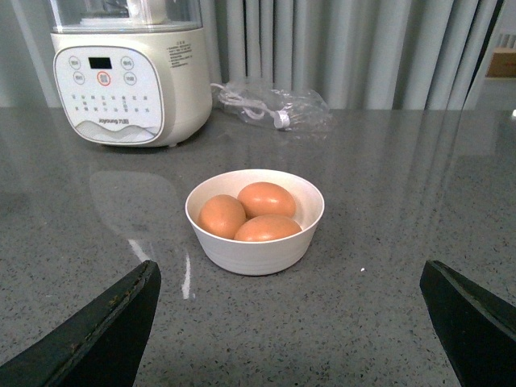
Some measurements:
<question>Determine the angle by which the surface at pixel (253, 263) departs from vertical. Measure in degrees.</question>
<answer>15°</answer>
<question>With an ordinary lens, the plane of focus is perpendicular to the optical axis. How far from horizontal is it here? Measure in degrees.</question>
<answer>60°</answer>
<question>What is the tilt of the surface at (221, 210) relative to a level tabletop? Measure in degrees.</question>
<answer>10°</answer>
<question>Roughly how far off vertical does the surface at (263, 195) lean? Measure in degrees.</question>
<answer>64°</answer>
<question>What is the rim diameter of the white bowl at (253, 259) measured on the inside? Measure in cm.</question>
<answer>11.2 centimetres</answer>
